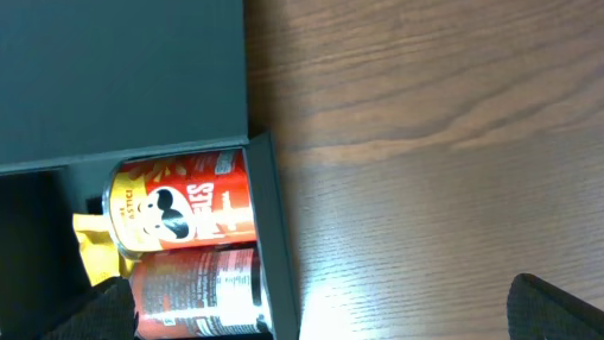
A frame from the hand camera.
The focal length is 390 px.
Which of the gripper's sides, right or left, faces away from the yellow snack packet at pixel (x=106, y=265) from the wrist camera's view? -> right
Pulling the metal-ended can at pixel (x=177, y=202) toward the side edge of the photo it's farthest from: left or right? -> right
Scanning the photo from top to bottom, do you reach the metal-ended can at pixel (x=177, y=202) before the lid at pixel (x=102, y=70)? -> no
If the photo were flipped upside down, which of the metal-ended can at pixel (x=177, y=202) or the yellow snack packet at pixel (x=106, y=265) would end up nearer the bottom edge? -> the metal-ended can
